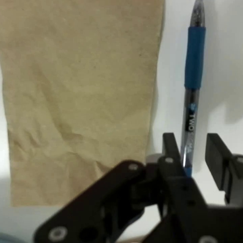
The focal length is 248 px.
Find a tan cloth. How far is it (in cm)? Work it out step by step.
Location: (79, 85)
Opposite edges: (4, 102), (153, 102)
Size in pixels = 153 - 4 = 149 px
Actual size ≈ 10.5 cm
Distance = focal length × actual size / size in pixels = 248 × 10.5 / 149 = 17.5 cm
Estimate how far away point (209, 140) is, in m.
0.157
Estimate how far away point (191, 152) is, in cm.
19.3
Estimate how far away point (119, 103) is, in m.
0.179
